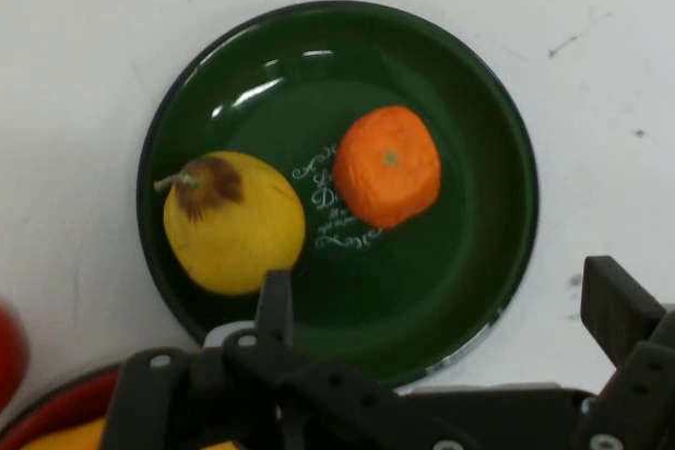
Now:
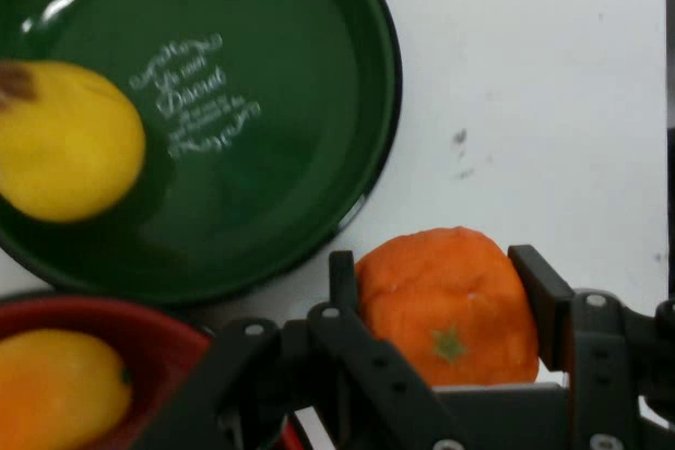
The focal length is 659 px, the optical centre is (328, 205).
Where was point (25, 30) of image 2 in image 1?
[214, 115]
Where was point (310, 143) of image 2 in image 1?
[440, 259]
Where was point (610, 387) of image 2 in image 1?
on the gripper
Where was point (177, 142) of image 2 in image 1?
[323, 234]
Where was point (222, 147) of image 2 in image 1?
[362, 247]
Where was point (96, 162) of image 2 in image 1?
[269, 253]
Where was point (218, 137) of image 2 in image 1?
[360, 237]
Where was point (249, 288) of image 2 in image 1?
hidden
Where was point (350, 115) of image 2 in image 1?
[480, 242]
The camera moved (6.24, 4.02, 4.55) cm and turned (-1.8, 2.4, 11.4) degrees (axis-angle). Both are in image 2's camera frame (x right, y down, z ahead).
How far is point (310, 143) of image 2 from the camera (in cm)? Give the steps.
Same point in image 1: (440, 259)
Lens distortion: small
Corrected for the turn = (440, 259) rotated by (1.8, -2.4, -11.4) degrees = (418, 218)
Parallax in x = 418 - 310 = 108 px
Pixels from centre = 418 - 328 = 90 px
Depth = (focal length × move right - pixels from centre × move ahead) / parallax = (659 × 6.24 - 90 × 4.55) / 108 = (4112.16 - 409.5) / 108 = 3702.66 / 108 = 34.3 cm
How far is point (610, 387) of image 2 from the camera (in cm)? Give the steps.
Same point in image 1: it moves with the camera, so can't triangulate
Depth by eye ≈ 10.7 cm
